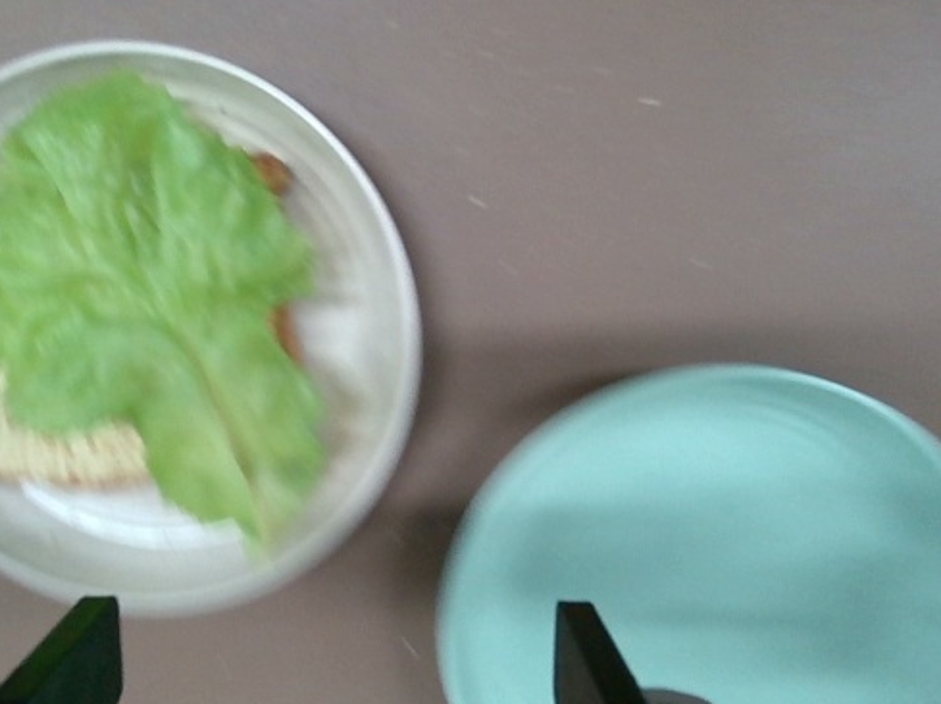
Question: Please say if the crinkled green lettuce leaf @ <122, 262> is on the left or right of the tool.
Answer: Left, judging by the image.

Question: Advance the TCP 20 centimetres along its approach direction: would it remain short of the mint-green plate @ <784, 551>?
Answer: no

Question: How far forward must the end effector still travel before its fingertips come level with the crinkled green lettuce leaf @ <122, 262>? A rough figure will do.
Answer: 9 centimetres ahead.

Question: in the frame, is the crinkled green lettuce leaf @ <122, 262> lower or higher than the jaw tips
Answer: The crinkled green lettuce leaf @ <122, 262> is higher in the frame.

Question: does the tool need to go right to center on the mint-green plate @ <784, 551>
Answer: yes

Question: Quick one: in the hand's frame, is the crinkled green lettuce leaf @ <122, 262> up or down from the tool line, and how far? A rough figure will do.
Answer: It's 8 centimetres up.

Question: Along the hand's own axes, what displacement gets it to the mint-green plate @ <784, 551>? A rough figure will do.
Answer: Move the gripper 16 centimetres right, 3 centimetres down and 11 centimetres forward.

